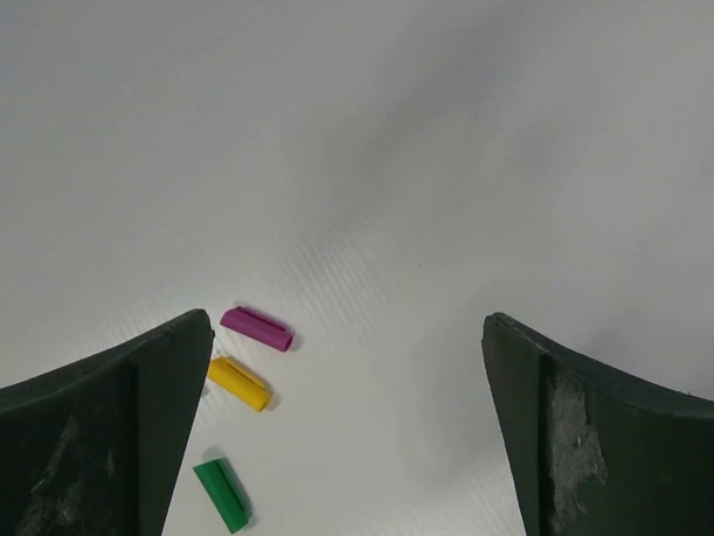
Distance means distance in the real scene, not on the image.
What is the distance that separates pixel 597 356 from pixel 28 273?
1.150 feet

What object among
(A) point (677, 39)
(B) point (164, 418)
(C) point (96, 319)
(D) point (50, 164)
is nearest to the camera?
(B) point (164, 418)

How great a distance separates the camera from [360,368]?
0.255 metres

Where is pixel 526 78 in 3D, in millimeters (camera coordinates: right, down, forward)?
(97, -108, 259)

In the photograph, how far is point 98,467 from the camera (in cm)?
8.8

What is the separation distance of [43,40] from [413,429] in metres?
0.367

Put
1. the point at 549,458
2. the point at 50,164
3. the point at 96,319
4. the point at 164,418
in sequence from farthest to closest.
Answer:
the point at 50,164, the point at 96,319, the point at 164,418, the point at 549,458

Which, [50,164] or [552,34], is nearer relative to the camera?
[552,34]

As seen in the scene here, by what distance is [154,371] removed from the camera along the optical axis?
4.41 inches

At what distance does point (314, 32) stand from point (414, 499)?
281 millimetres

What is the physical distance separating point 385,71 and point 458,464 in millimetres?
227

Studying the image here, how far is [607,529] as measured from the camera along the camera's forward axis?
2.99 inches

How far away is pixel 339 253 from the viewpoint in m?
0.266

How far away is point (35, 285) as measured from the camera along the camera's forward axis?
301mm

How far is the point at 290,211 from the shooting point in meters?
0.276

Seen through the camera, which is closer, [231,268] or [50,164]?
[231,268]

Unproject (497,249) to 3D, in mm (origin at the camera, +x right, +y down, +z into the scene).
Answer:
(77, -10, 250)

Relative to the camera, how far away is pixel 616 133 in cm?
24.6

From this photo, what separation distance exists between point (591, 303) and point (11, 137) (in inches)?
15.41

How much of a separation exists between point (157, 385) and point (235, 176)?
0.194m

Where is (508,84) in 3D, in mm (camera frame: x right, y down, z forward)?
(87, -105, 261)

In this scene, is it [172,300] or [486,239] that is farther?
[172,300]

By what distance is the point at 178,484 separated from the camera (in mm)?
266
